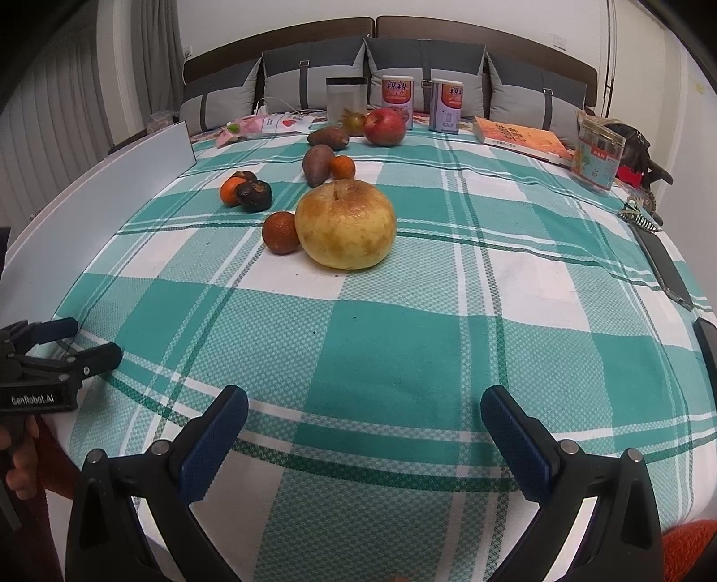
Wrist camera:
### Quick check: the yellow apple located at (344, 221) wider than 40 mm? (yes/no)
Yes.

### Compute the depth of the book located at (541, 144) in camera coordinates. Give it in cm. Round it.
40 cm.

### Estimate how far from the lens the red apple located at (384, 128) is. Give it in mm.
346 mm.

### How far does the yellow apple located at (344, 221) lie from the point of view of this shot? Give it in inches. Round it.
6 in.

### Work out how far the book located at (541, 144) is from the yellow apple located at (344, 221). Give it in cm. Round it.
54 cm.

